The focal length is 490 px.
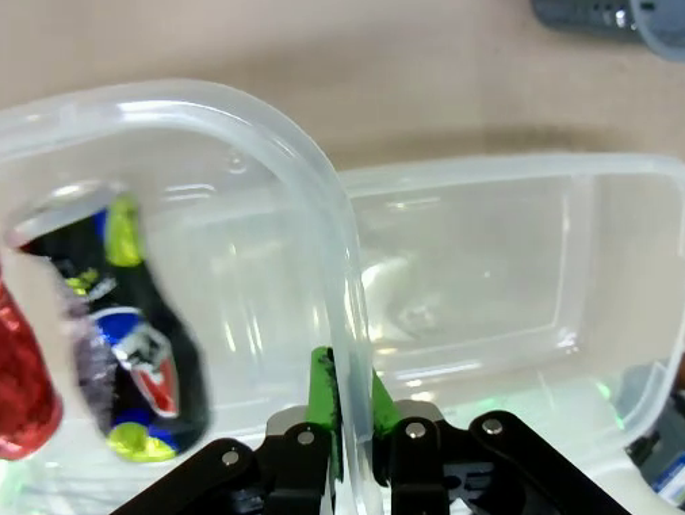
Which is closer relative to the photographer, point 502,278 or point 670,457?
point 502,278

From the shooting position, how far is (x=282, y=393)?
1.207ft

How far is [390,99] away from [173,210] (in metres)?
0.157

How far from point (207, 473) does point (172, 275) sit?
25.2 centimetres

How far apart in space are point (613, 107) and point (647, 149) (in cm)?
4.6

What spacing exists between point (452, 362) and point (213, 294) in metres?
0.189

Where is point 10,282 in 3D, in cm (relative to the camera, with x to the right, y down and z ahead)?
(-25.7, 1.8, 32.0)

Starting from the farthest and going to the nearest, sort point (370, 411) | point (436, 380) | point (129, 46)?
point (436, 380) > point (129, 46) > point (370, 411)

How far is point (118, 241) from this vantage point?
0.954 feet

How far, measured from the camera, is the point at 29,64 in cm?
27.0

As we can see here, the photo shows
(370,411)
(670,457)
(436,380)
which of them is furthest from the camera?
(670,457)

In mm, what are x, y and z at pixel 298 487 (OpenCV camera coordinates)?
(-9, 45, 90)

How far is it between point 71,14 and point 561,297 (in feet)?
1.341

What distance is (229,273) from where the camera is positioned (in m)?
0.328

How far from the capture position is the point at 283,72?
11.33 inches

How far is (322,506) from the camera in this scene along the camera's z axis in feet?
0.281

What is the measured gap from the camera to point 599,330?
0.370 metres

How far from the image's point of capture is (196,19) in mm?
271

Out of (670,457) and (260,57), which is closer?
(260,57)

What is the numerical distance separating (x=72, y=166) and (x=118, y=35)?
92 millimetres

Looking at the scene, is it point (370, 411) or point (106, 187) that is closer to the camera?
point (370, 411)

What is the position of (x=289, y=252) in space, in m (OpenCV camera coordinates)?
(-0.036, -0.003, 0.326)

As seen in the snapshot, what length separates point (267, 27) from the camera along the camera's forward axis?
10.89 inches
